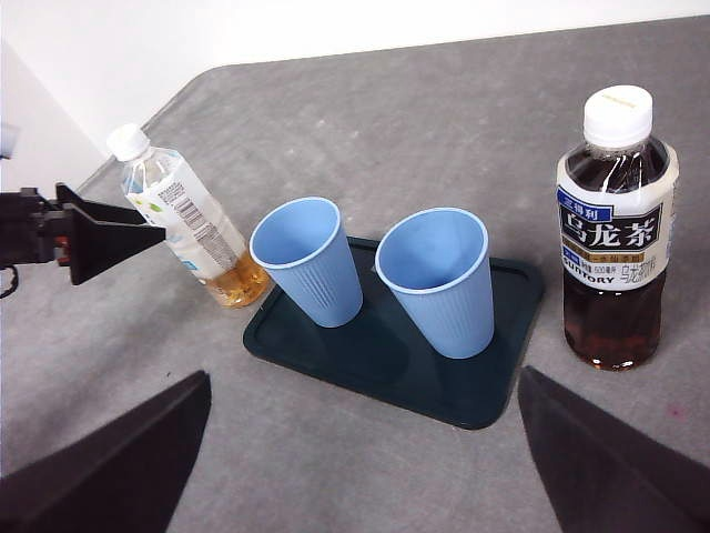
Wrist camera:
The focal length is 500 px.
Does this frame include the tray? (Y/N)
Y
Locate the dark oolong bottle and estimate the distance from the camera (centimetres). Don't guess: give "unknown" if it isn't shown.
(616, 233), 26.9 cm
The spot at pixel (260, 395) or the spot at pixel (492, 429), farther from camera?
the spot at pixel (260, 395)
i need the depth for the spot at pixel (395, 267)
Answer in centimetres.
about 38.9 cm
